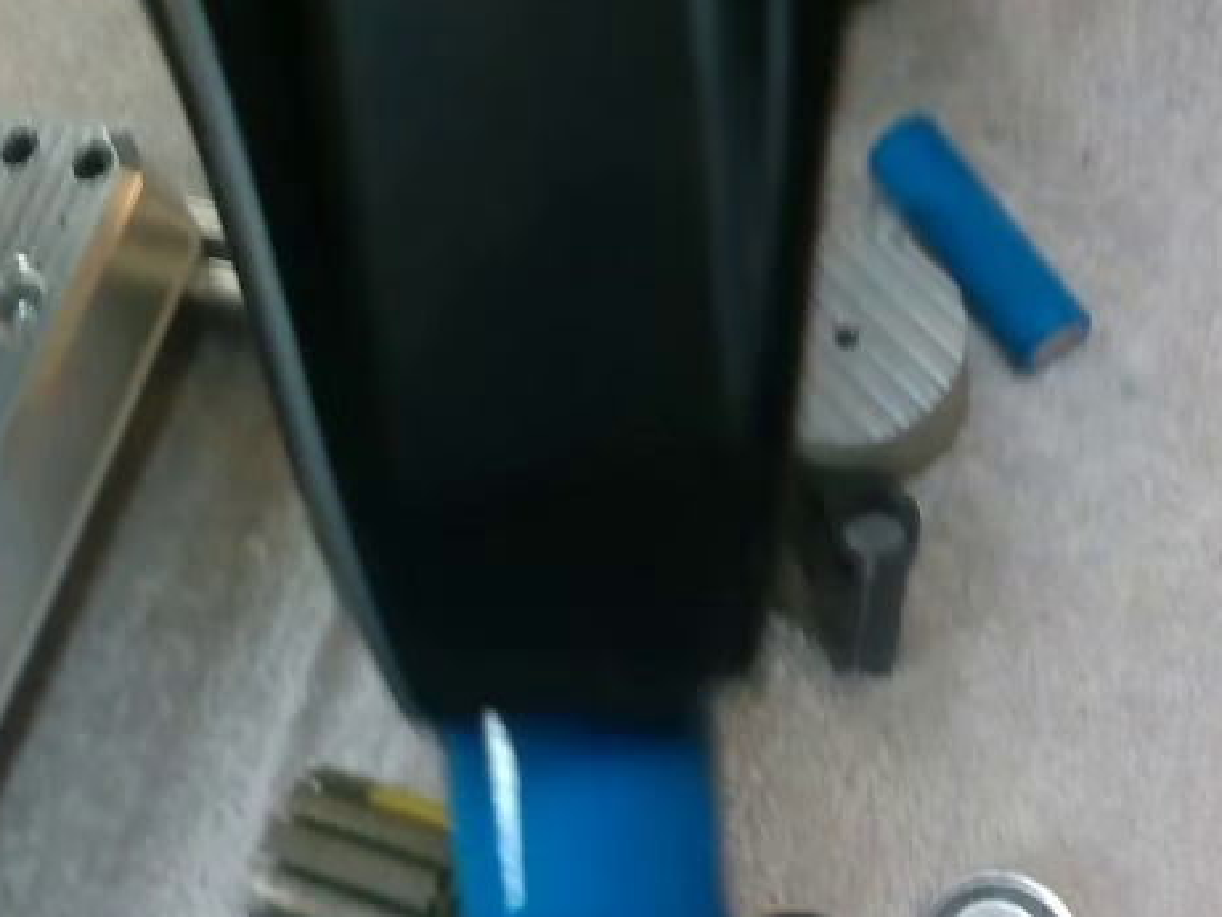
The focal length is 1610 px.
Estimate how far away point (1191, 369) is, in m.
0.342
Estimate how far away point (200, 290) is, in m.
0.397
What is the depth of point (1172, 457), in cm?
33.7
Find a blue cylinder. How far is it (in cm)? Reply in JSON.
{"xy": [1019, 298], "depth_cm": 34.3}
